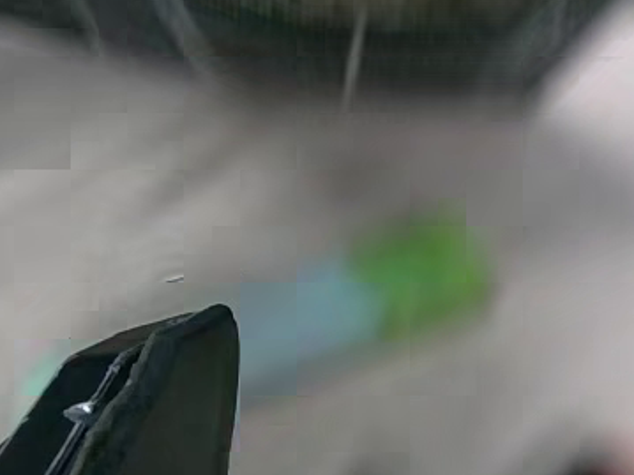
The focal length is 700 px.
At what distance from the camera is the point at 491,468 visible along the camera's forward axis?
153 millimetres

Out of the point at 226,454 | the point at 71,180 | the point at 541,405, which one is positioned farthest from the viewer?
the point at 71,180

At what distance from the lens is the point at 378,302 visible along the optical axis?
0.171m

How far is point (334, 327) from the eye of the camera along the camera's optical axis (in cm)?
16.6

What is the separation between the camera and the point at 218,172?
0.709 feet

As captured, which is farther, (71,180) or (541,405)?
(71,180)

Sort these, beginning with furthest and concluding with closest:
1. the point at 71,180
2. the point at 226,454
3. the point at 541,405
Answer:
the point at 71,180
the point at 541,405
the point at 226,454

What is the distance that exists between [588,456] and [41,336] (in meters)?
0.132

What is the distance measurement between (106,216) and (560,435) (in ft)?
0.441

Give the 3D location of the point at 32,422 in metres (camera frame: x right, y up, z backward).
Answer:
(-0.026, -0.017, -0.068)

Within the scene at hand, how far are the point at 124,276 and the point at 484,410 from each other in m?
0.098

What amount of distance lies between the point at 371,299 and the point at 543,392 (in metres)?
0.048

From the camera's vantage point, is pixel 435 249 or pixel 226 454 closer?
pixel 226 454

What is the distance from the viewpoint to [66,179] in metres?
0.212

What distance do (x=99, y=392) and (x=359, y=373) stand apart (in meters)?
0.103

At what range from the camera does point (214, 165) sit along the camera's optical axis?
0.218 meters

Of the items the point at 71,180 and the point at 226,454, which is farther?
the point at 71,180

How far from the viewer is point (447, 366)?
172mm

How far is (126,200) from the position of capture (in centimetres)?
20.7

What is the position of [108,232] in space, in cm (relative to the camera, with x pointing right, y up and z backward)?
(-5.6, 0.1, -19.9)

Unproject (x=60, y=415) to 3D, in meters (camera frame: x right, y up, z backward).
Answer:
(-0.024, -0.017, -0.068)

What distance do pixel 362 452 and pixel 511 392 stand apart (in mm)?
40

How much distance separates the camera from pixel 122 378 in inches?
2.88
